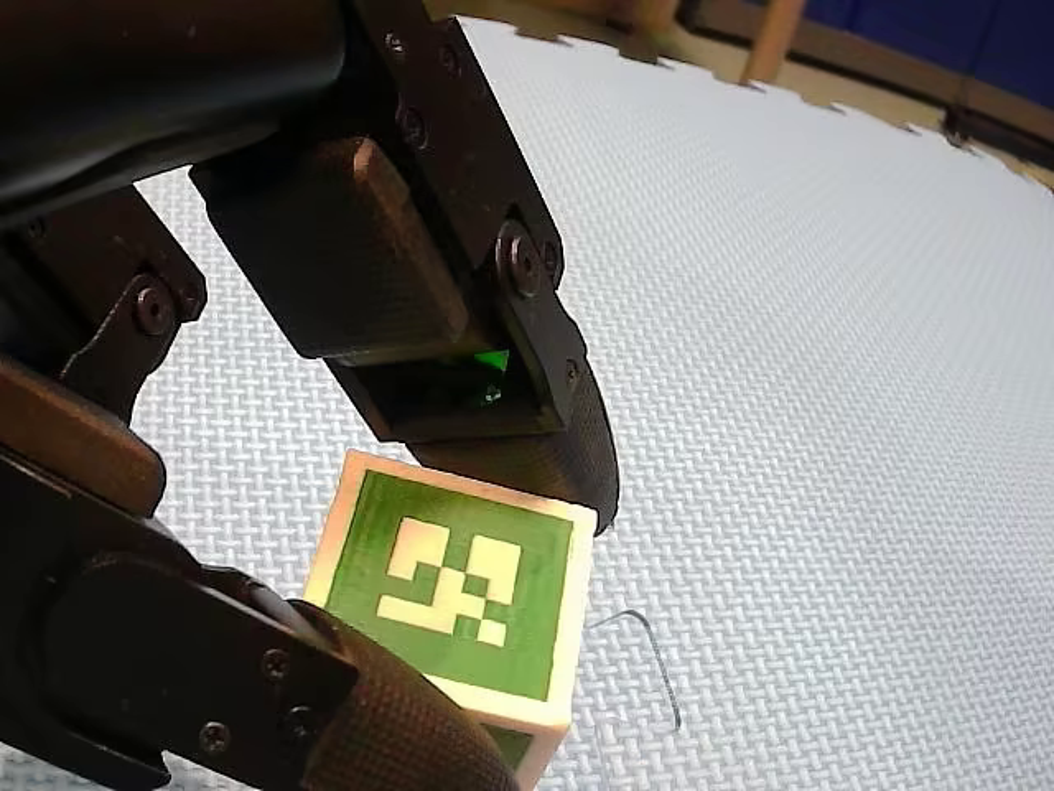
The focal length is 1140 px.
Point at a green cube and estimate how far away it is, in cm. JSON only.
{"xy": [463, 572], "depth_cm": 8.7}
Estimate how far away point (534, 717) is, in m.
0.082
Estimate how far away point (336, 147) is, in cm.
8.5
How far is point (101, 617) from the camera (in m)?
0.081
